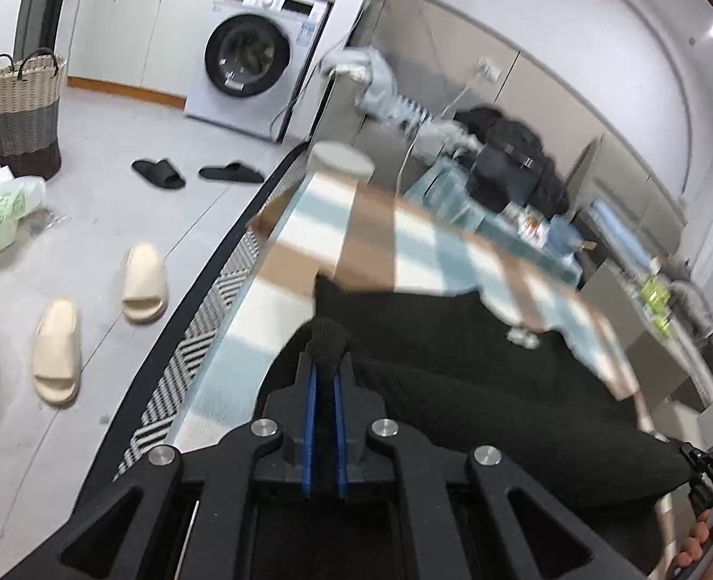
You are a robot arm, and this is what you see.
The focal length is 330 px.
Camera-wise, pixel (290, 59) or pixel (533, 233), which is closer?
pixel (533, 233)

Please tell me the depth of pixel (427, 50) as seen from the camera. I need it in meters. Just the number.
1.98

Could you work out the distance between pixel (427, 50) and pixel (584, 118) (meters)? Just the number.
1.63

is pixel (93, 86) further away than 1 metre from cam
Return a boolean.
true

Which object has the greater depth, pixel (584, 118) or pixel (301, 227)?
pixel (584, 118)

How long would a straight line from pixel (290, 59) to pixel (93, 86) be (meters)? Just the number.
1.62

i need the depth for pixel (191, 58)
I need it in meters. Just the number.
1.51

